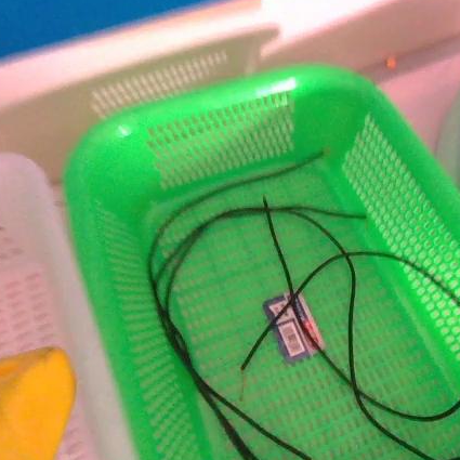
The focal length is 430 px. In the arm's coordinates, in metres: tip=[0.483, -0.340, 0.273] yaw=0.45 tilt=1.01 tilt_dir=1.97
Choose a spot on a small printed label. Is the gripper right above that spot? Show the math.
Small printed label: at (296, 346)
Spot straight below the gripper: (259, 441)
Offset right in the picture: about 0.029 m
Offset up in the picture: about 0.068 m
Picture right, in the arm's axes = (cos(yaw), sin(yaw)) = (cos(0.45), sin(0.45)) = (0.900, 0.435)
Picture up, in the arm's axes = (-sin(yaw), cos(yaw)) = (-0.435, 0.900)
Move = offset right * picture right + offset up * picture up = 0.029 * (0.900, 0.435) + 0.068 * (-0.435, 0.900) = (-0.003, 0.074) m
Target = tip + move = (0.483, -0.340) + (-0.003, 0.074) = (0.480, -0.266) m
Length of the move = sqrt((-0.003)^2 + 0.074^2) = 0.074 m
Lined up (within 0.02 m)? 0.074 >= 0.02, so no
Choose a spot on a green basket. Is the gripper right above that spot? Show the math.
Green basket: at (154, 157)
Spot straight below the gripper: (259, 441)
Offset right in the picture: about -0.096 m
Offset up in the picture: about 0.213 m
Picture right, in the arm's axes = (cos(yaw), sin(yaw)) = (cos(0.45), sin(0.45)) = (0.900, 0.435)
Picture up, in the arm's axes = (-sin(yaw), cos(yaw)) = (-0.435, 0.900)
Move = offset right * picture right + offset up * picture up = -0.096 * (0.900, 0.435) + 0.213 * (-0.435, 0.900) = (-0.179, 0.150) m
Target = tip + move = (0.483, -0.340) + (-0.179, 0.150) = (0.304, -0.190) m
Length of the move = sqrt((-0.179)^2 + 0.150^2) = 0.234 m
Lined up (within 0.02 m)? 0.234 >= 0.02, so no
